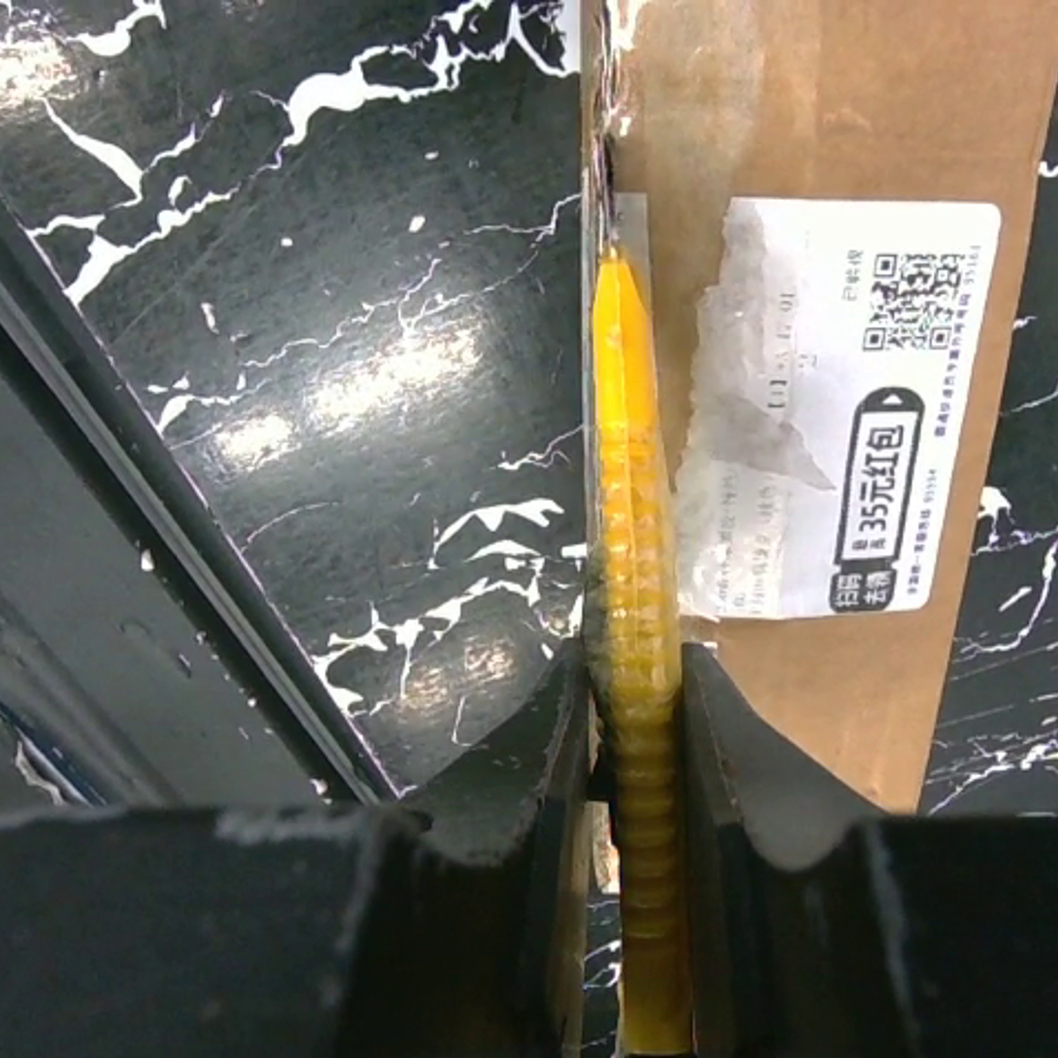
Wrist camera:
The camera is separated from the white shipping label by 6 in.
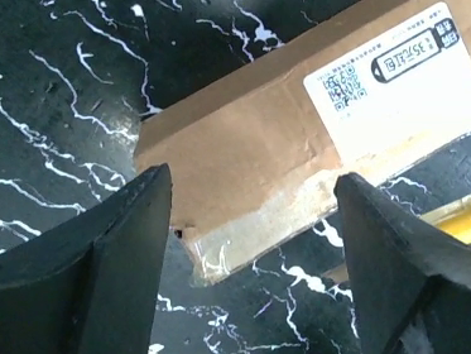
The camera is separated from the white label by 9 in.
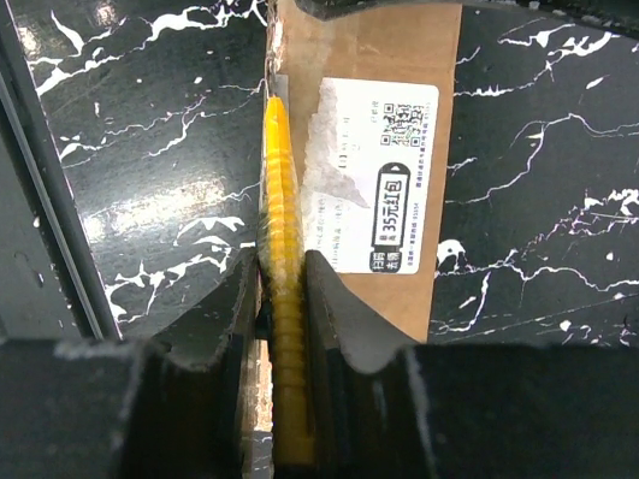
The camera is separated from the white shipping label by 7 in.
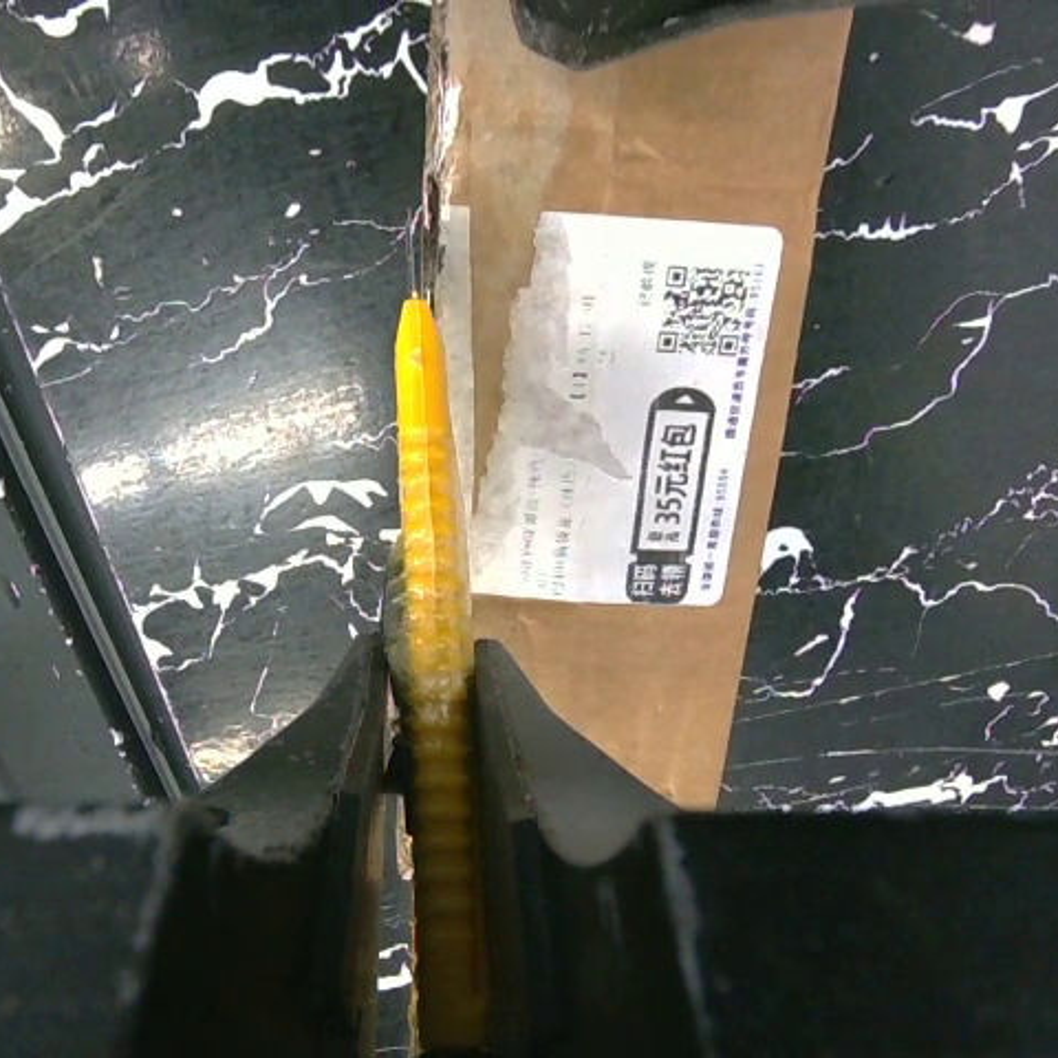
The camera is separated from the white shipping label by 6 in.
